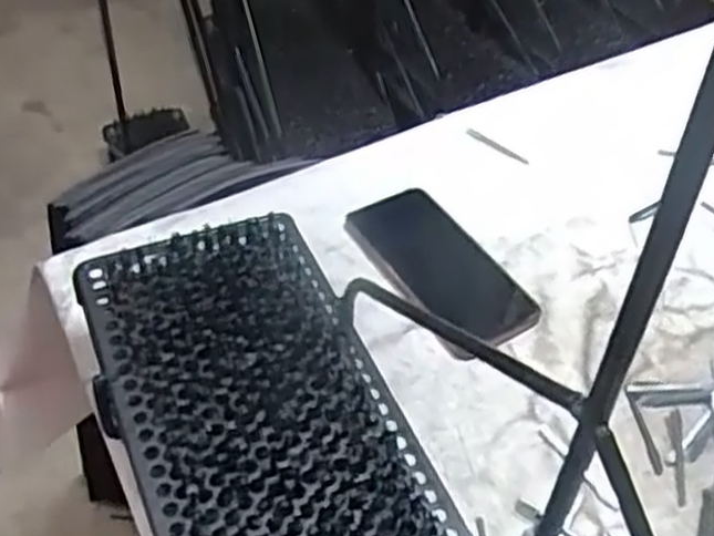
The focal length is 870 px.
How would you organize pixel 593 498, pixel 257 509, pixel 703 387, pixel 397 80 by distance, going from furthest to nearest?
pixel 397 80 → pixel 703 387 → pixel 593 498 → pixel 257 509

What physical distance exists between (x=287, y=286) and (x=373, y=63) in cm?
75.8

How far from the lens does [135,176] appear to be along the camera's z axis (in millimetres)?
731

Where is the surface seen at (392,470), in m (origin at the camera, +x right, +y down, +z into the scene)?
(0.019, 0.105, 0.472)

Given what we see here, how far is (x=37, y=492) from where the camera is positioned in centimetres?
120.0

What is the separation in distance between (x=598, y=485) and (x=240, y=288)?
0.252m

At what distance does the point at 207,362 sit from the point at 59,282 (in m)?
0.191

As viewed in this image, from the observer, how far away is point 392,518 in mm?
454

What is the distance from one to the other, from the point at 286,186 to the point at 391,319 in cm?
16.2

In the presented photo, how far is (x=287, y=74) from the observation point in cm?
126.0

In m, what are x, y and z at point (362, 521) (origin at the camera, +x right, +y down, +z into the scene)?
(0.004, 0.125, 0.452)

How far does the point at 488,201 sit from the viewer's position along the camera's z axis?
72.9cm

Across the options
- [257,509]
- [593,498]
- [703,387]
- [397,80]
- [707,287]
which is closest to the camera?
[257,509]

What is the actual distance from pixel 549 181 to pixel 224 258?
0.325 meters

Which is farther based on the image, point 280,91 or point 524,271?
point 280,91

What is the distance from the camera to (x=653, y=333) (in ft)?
2.082

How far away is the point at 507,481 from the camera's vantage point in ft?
1.793

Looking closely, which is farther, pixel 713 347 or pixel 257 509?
pixel 713 347

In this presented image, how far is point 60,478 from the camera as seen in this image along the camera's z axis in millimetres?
1218

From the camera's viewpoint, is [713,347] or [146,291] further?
[713,347]

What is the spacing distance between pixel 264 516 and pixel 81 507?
32.41 inches

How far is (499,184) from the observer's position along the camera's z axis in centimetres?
74.6

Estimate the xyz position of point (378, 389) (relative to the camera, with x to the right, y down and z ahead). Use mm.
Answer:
(13, 69, 514)
